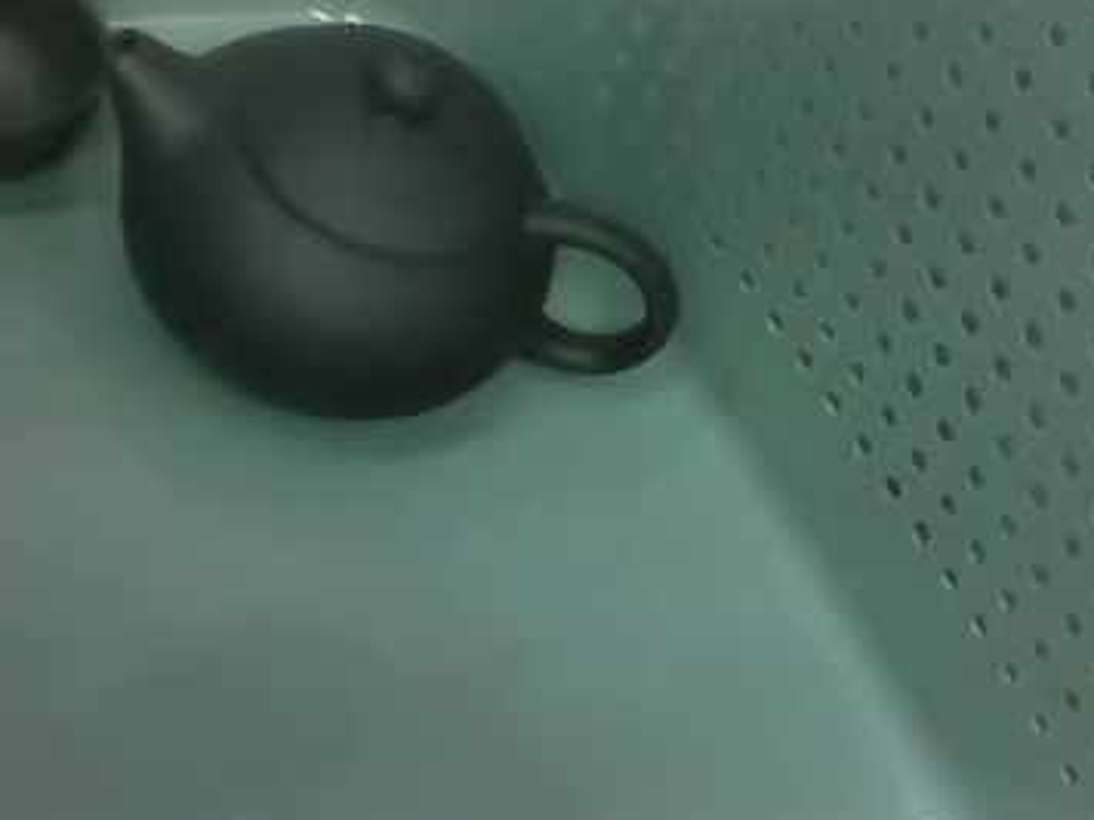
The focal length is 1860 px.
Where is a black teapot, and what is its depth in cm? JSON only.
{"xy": [355, 260], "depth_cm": 33.7}
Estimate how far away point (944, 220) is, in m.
0.328
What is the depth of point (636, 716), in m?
0.350
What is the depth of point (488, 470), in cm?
36.8
